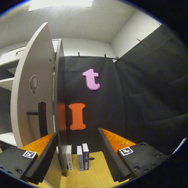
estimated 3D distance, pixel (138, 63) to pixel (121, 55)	0.87 metres.
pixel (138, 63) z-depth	0.79 metres.
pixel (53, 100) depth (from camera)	0.32 metres.
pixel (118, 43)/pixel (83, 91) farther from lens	Pixel (118, 43).
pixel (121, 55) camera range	1.49 metres.
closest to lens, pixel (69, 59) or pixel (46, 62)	Pixel (46, 62).
